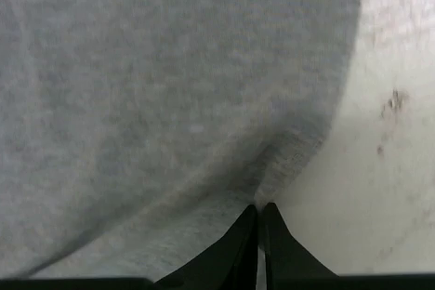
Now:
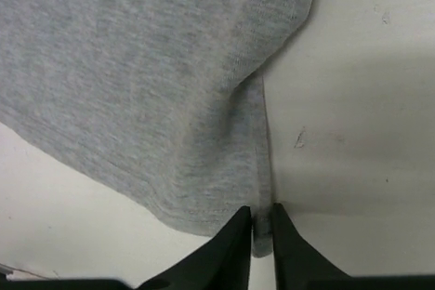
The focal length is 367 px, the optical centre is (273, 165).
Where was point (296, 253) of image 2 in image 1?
on the gripper
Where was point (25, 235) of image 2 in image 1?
out of view
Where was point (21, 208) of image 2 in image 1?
out of view
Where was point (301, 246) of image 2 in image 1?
on the gripper
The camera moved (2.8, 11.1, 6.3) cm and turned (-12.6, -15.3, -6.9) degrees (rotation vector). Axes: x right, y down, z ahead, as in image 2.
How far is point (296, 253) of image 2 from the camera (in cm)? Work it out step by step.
Same point in image 1: it moves with the camera, so can't triangulate
Depth by eye ≈ 9.4 cm
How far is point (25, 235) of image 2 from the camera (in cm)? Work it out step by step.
Same point in image 1: out of view, so can't triangulate
Depth by eye ≈ 28.9 cm
